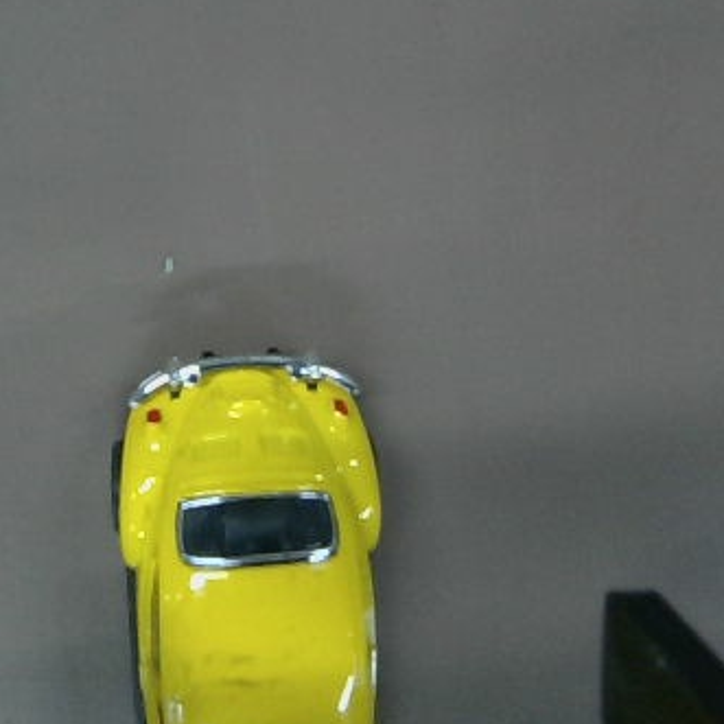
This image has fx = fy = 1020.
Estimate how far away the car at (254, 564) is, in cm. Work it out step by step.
Actual size ≈ 4.2 cm
Edges: (125, 564), (370, 564)
Apparent size = 370 - 125 = 245 px
Distance from the camera = focal length * actual size / apparent size = 1020 * 4.2 / 245 = 17.5 cm
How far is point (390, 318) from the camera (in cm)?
19.8
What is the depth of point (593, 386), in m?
0.203
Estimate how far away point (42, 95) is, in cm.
18.8
